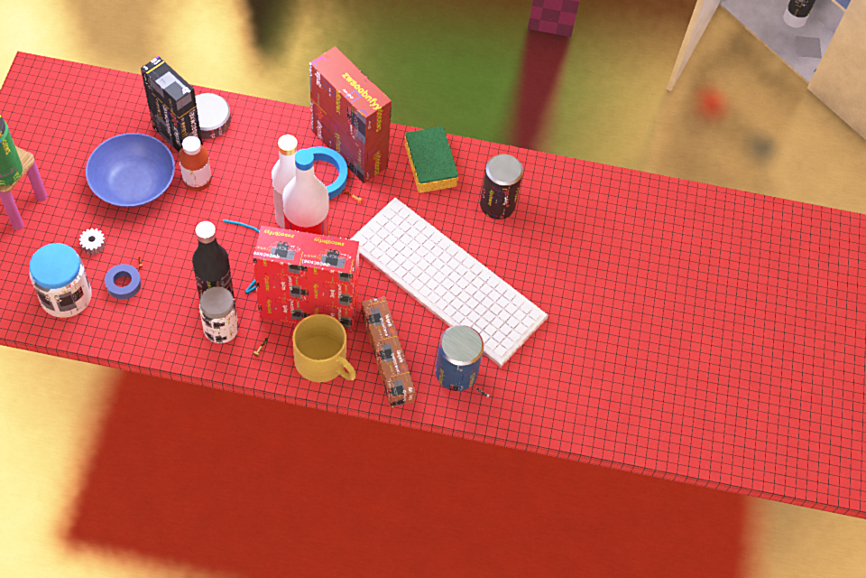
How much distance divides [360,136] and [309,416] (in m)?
0.82

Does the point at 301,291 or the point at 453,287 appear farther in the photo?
the point at 453,287

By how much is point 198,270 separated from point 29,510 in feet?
2.97

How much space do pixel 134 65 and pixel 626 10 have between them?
129.5 cm

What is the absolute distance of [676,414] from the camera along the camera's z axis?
226.0 cm

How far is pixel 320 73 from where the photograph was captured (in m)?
2.31

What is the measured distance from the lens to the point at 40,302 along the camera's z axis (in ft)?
7.43

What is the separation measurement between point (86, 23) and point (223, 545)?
56.85 inches

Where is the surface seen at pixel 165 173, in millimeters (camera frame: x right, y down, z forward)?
(-485, -209, 2407)

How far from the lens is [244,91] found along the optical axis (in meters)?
3.33

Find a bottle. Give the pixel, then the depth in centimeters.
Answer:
(306,199), 216.7 centimeters

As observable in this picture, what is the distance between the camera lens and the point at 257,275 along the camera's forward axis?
7.101 ft

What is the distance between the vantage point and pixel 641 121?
3364 mm

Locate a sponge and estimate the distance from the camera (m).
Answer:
(431,159), 2.437 m

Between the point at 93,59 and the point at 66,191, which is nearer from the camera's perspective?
the point at 66,191

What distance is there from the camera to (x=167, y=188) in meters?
2.37

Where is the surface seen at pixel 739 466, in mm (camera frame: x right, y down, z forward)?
(513, 297, 2222)

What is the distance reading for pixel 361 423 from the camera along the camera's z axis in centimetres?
291.9
